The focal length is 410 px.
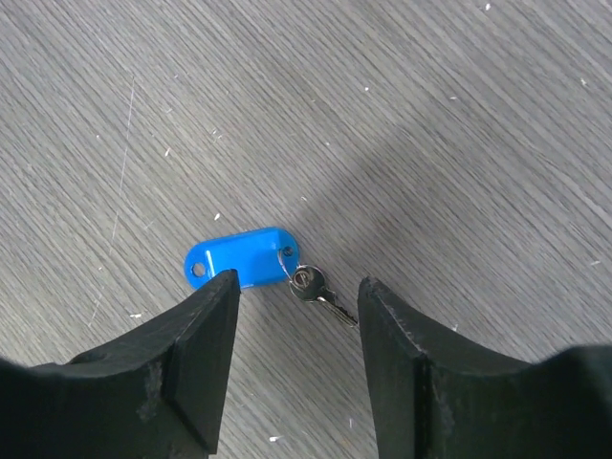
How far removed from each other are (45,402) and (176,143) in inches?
5.57

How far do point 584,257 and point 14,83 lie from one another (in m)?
0.245

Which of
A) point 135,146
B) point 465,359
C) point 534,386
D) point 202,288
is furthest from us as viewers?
point 135,146

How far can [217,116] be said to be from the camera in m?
0.169

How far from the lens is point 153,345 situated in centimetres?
8.2

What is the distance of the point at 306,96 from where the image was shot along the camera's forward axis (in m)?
0.164

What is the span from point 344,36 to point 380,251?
8.5 centimetres

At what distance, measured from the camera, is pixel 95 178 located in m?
0.177

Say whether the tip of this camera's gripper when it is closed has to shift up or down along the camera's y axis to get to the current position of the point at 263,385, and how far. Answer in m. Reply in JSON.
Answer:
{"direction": "down", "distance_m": 0.044}

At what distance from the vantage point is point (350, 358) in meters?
0.163

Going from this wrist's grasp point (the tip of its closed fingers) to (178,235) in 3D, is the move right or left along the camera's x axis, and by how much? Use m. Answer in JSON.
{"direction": "left", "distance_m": 0.050}

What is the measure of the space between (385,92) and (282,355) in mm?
112

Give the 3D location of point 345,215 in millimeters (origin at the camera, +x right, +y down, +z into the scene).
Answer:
(16, -5, 163)

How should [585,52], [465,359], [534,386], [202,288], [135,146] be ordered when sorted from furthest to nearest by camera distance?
[135,146]
[585,52]
[202,288]
[465,359]
[534,386]

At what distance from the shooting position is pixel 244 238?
163 millimetres

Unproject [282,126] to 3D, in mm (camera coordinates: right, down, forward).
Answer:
(-9, -41, 165)

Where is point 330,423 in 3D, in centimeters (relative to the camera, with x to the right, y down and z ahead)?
(1.0, 7.8, 16.5)

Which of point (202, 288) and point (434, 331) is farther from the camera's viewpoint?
point (202, 288)

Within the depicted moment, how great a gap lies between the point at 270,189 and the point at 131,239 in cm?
6.4

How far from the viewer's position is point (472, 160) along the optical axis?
15.6cm

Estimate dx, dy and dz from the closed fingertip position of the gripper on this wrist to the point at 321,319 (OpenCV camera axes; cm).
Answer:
(1.0, 1.6, 1.6)

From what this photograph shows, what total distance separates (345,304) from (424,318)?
0.212 ft

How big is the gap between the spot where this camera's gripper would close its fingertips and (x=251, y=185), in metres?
0.046

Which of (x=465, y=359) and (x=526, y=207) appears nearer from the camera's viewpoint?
(x=465, y=359)

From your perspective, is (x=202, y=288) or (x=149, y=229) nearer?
(x=202, y=288)

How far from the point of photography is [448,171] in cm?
15.7

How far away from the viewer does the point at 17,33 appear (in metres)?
0.181
